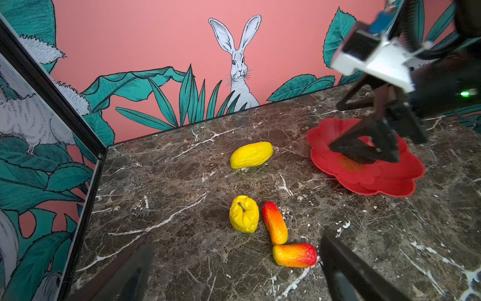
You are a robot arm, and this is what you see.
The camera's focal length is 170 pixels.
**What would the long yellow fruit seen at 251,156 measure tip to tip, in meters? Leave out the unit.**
0.12

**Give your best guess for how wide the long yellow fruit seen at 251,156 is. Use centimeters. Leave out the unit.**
6

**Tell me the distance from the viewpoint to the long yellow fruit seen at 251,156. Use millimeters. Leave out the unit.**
451

